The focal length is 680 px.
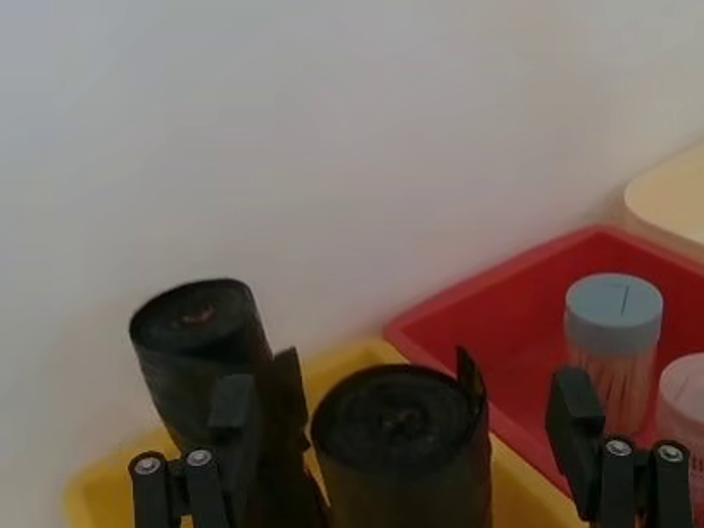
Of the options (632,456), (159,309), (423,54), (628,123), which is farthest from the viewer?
(628,123)

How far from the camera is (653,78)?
470mm

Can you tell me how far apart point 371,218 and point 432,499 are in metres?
0.217

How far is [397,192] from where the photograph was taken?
14.87 inches

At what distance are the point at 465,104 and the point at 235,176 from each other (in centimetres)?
14.3

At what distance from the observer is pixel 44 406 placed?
0.297 m

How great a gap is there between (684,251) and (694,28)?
0.178m

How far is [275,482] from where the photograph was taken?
252 mm

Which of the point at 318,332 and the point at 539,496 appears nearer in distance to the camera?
the point at 539,496

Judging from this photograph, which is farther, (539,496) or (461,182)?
(461,182)

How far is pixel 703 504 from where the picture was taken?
289 mm

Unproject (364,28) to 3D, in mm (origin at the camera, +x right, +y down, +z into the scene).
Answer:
(7, -112, 336)

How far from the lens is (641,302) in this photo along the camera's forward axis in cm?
34.6

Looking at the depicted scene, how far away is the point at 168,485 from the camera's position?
143 millimetres

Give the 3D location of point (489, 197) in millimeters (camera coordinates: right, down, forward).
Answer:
(84, -40, 419)

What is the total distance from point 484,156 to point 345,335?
0.440 ft

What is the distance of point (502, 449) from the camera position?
293mm

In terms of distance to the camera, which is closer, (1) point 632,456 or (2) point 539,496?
(1) point 632,456

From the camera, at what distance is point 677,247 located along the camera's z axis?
0.409 meters

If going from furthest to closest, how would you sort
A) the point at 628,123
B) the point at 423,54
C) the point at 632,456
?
the point at 628,123
the point at 423,54
the point at 632,456

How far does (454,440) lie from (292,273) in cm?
19.0

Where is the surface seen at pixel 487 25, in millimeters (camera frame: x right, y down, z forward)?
(74, -129, 378)

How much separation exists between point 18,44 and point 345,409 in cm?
17.9
